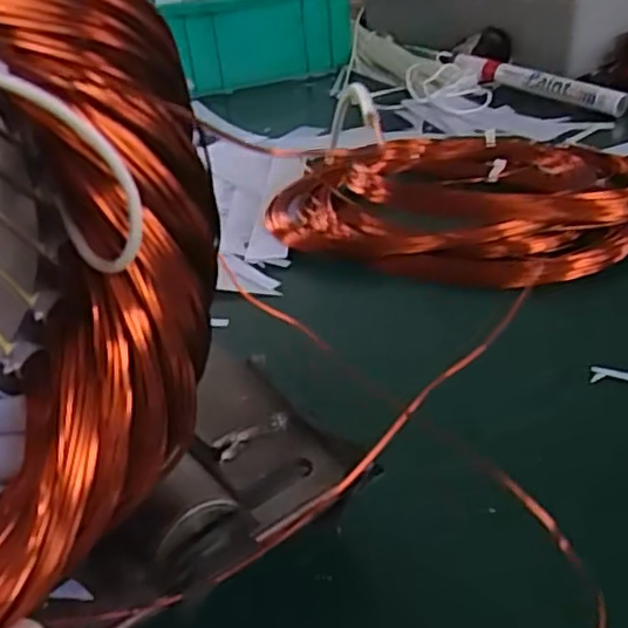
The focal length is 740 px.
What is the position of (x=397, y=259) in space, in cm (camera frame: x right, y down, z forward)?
(3.8, -2.5, 34.0)

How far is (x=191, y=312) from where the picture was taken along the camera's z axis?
0.133 m

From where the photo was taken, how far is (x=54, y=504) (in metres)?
0.127

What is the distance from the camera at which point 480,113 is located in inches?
20.46

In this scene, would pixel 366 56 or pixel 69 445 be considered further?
pixel 366 56

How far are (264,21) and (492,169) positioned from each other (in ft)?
0.947

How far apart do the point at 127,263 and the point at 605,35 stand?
558 mm

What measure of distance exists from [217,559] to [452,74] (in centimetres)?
48.2

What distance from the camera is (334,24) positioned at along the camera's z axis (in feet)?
2.046

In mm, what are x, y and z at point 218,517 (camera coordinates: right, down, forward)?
(-20, 43, 155)

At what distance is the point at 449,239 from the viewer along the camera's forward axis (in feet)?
1.105

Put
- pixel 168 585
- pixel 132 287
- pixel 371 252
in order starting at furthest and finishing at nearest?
pixel 371 252 → pixel 168 585 → pixel 132 287

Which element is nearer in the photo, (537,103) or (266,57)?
(537,103)

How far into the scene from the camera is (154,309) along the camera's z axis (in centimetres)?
12.6

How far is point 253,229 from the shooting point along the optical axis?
379 millimetres

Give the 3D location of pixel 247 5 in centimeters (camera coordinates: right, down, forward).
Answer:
(-5.3, -24.6, 59.4)

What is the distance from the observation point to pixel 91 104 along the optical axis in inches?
4.18

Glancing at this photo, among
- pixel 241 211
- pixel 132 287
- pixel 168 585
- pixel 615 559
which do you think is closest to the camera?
pixel 132 287

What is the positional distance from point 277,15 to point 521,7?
192 mm

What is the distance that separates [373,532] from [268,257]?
24.1cm

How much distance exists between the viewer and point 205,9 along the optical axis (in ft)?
1.893

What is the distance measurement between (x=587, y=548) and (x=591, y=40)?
372 mm

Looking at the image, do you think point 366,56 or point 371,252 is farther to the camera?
point 366,56
